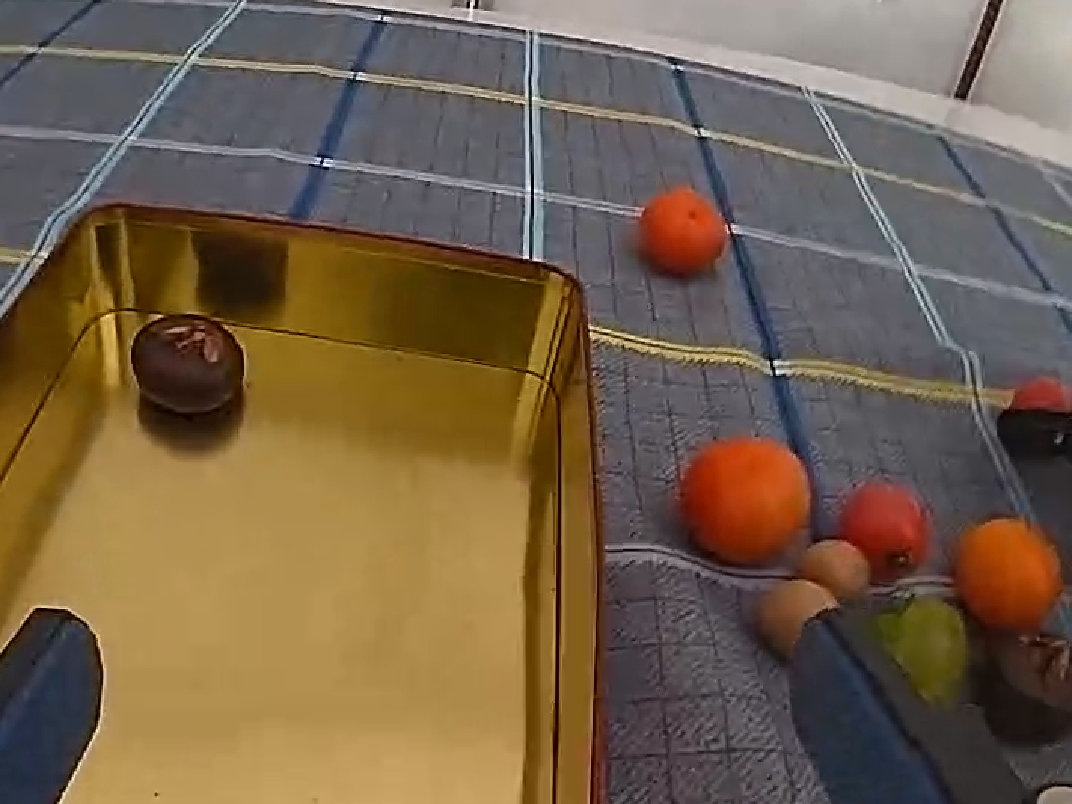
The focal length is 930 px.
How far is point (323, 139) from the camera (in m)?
0.464
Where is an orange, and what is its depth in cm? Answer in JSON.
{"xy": [742, 492], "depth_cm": 27.1}
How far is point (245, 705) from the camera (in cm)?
22.8
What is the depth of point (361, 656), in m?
0.245
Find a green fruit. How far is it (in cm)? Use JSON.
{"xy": [918, 634], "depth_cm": 23.4}
